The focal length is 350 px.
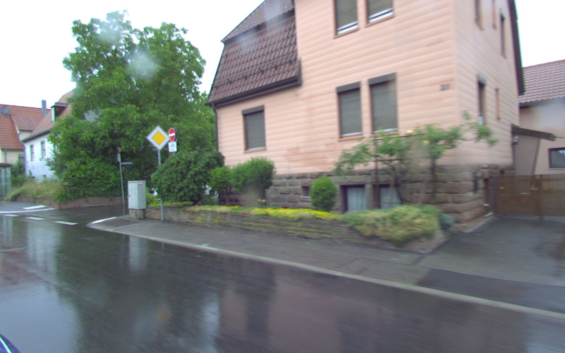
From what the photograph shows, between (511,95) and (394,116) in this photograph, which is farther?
(511,95)

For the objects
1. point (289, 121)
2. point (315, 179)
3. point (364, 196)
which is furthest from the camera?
point (289, 121)

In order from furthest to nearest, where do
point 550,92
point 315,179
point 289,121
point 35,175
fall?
point 35,175, point 550,92, point 289,121, point 315,179

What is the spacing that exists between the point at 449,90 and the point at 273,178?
16.3 ft

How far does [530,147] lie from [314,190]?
7845 millimetres

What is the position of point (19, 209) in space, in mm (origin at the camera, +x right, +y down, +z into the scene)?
(-14479, 1776, 19643)

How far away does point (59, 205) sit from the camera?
18.8 metres

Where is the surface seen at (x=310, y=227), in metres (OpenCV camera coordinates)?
(0.64, 1.12, 7.86)

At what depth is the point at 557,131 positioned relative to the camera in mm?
15714

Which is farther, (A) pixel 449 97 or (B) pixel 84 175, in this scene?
(B) pixel 84 175

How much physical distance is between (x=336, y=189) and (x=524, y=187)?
5.05 m

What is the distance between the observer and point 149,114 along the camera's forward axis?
19948 mm

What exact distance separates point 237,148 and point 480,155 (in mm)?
7628

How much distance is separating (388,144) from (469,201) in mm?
2188

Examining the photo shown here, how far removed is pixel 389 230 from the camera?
6.53 meters

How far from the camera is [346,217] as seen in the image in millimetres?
8044

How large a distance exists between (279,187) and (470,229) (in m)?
5.55

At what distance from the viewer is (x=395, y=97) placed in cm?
868

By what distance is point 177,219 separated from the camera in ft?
37.3

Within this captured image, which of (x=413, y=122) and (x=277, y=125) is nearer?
(x=413, y=122)

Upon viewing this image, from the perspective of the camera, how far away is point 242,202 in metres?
12.5

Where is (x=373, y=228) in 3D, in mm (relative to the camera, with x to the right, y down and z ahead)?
(1762, 975, 6762)

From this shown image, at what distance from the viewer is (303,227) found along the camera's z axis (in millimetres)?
7938
